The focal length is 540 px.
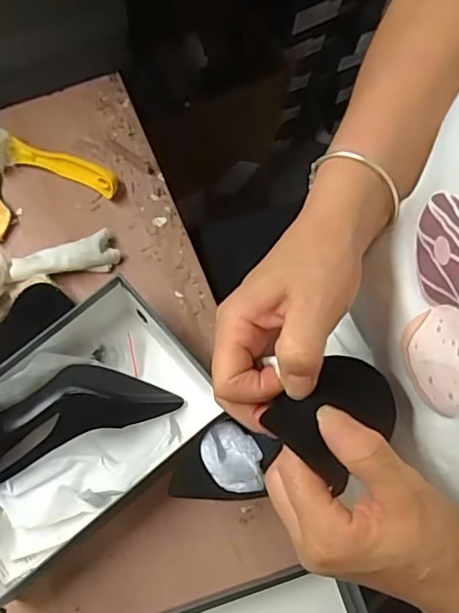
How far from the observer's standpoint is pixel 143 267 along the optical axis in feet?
2.13

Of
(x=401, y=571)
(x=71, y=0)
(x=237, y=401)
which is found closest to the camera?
(x=401, y=571)

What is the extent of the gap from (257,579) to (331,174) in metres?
0.41

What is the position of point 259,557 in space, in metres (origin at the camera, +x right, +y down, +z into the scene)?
(0.032, 0.264, 0.535)

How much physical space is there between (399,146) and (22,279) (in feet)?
1.39

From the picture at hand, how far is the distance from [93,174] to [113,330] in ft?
0.62

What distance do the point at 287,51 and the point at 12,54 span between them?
0.71 metres

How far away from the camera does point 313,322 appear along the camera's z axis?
270mm

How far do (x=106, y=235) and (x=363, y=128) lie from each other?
0.38 meters

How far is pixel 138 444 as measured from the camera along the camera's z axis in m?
0.54

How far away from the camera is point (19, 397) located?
52.9 centimetres

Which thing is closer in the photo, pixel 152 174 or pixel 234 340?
pixel 234 340

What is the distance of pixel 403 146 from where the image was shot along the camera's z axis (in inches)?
13.19

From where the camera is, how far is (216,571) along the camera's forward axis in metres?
0.53

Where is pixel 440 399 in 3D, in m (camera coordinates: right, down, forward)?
(0.110, 0.052, 0.293)

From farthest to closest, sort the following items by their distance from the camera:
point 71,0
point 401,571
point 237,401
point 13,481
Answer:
point 71,0 → point 13,481 → point 237,401 → point 401,571

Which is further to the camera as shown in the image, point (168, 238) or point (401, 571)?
point (168, 238)

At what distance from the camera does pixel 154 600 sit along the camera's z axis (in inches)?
20.24

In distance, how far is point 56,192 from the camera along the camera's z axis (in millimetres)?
676

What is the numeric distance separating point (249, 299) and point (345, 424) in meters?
0.08

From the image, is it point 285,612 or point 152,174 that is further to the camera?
point 152,174

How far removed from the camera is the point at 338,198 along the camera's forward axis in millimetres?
315

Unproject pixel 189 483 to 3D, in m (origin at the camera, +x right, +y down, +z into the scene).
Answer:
(-0.040, 0.178, 0.518)
